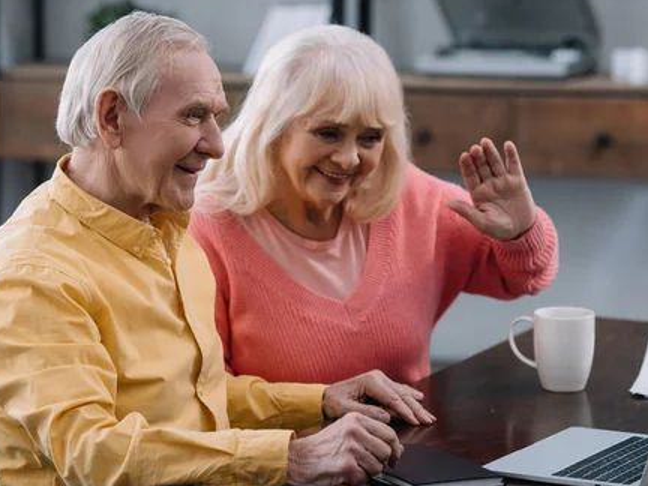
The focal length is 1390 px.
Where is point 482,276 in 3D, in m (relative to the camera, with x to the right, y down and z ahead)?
(0.28, 0.06, 2.48)

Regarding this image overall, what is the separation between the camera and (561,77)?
388 cm

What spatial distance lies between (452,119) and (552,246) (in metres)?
1.53

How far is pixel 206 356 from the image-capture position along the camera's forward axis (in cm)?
181

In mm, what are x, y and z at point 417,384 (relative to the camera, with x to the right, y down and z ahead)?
(141, 213, 2080)

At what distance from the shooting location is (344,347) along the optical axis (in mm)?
2199

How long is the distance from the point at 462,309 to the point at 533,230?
2157 mm

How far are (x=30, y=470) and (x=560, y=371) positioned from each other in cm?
79

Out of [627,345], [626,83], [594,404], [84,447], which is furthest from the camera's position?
[626,83]

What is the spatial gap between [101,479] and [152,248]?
36 centimetres

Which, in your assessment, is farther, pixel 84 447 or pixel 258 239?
pixel 258 239

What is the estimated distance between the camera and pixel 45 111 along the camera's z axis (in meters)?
4.18

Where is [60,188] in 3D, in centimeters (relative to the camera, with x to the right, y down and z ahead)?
(-32, -7, 172)

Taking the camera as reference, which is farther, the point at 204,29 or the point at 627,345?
the point at 204,29

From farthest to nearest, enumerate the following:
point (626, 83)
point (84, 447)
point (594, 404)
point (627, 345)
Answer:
1. point (626, 83)
2. point (627, 345)
3. point (594, 404)
4. point (84, 447)

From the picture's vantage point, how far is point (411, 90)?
3.94 meters

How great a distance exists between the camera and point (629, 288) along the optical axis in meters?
4.37

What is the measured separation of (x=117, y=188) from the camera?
1.74 metres

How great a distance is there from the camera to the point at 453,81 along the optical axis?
3.95 meters

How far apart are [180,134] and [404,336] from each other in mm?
685

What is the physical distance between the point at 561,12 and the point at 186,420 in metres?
2.65

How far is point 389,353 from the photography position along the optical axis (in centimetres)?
224

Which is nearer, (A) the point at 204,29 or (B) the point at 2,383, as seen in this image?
(B) the point at 2,383
